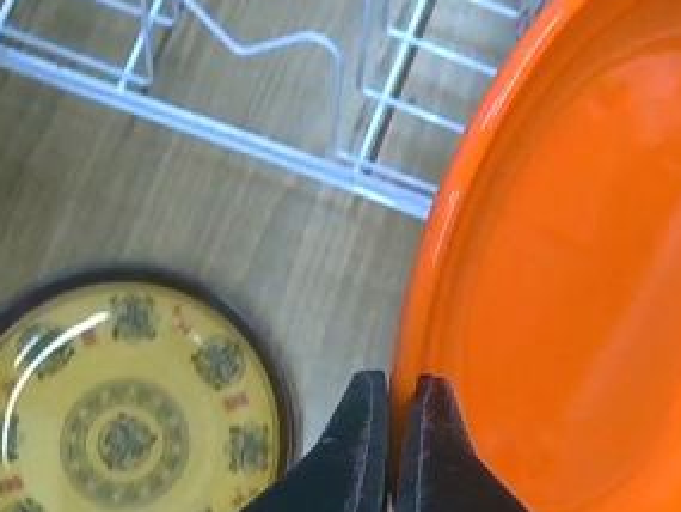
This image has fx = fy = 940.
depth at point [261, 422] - 0.414 m
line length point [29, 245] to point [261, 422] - 0.132 m
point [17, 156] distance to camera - 0.445 m
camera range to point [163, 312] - 0.424 m
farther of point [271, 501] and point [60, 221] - Point [60, 221]
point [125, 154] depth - 0.443 m
